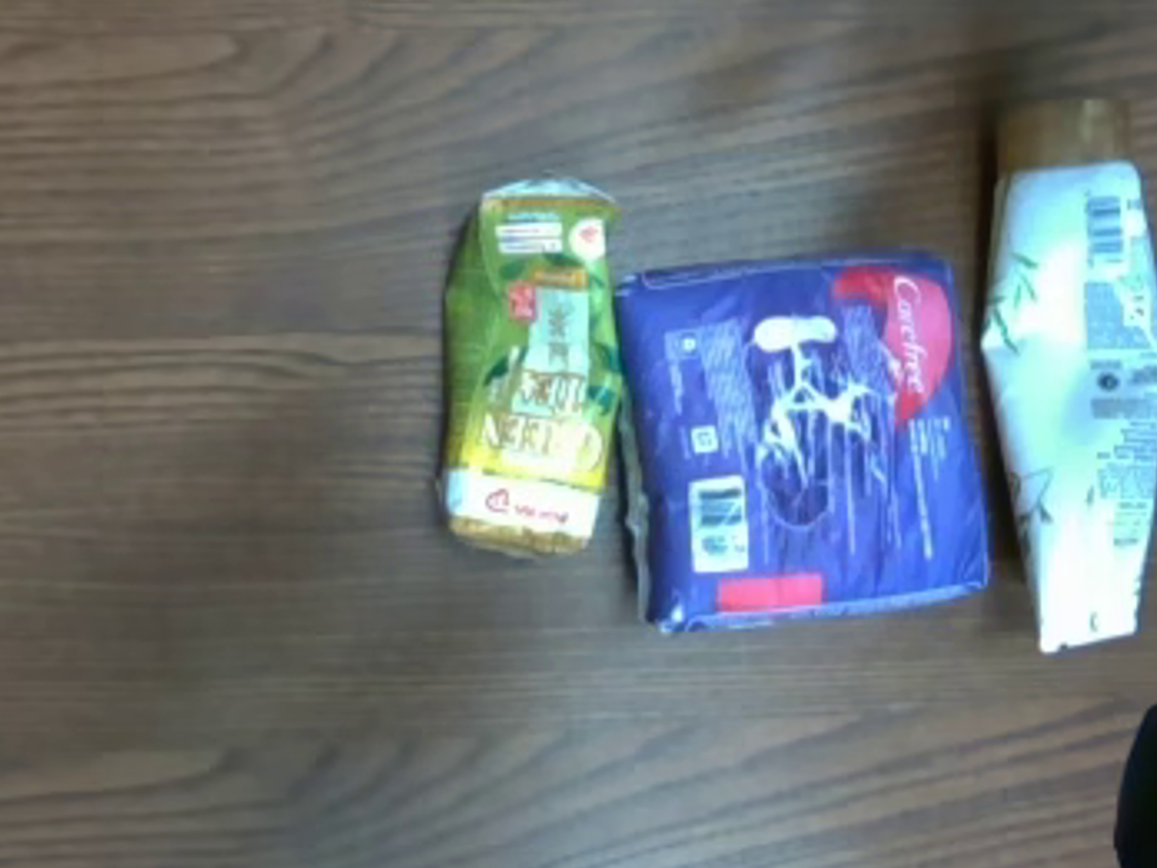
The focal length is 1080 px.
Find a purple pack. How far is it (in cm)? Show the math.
Location: (806, 513)
Opposite edges: (780, 265), (817, 612)
Apparent span = sqrt((817 - 780)**2 + (612 - 265)**2) = 349 px
True span ~ 12.3 cm
Depth = focal length * true span / apparent span = 1080 * 12.3 / 349 = 38.1 cm
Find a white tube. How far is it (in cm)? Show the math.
Location: (1072, 334)
Opposite edges: (1035, 107), (1123, 635)
Apparent span = sqrt((1123 - 1035)**2 + (635 - 107)**2) = 535 px
True span ~ 20.6 cm
Depth = focal length * true span / apparent span = 1080 * 20.6 / 535 = 41.6 cm
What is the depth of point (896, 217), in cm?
44.5
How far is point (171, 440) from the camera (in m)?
0.43
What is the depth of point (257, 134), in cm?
43.6
